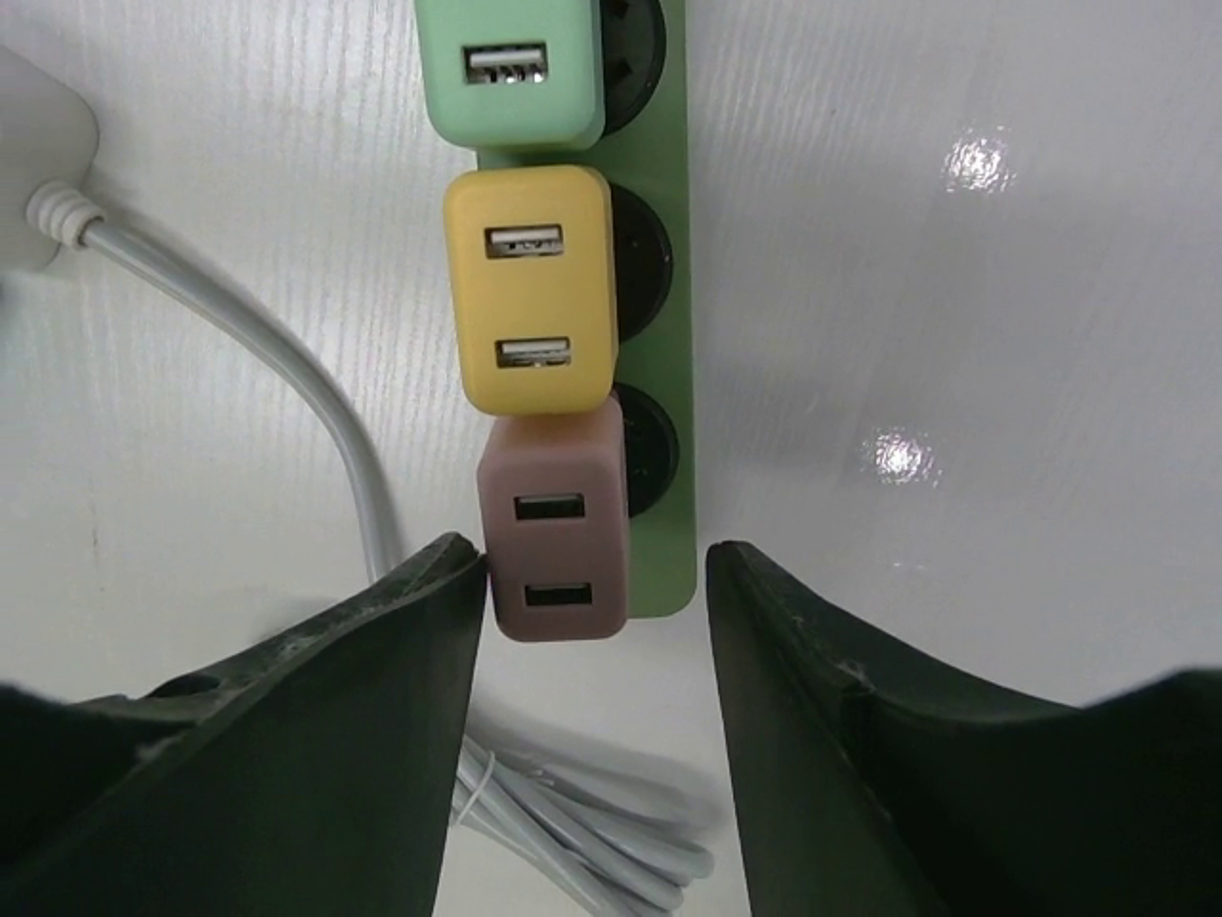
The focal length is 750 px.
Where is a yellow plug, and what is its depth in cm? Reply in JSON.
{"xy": [527, 230], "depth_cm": 12.0}
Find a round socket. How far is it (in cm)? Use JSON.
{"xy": [642, 243], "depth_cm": 16.3}
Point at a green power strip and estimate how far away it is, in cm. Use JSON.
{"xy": [642, 157], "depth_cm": 16.0}
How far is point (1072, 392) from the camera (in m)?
0.208
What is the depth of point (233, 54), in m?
0.178
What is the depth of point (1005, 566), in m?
0.229
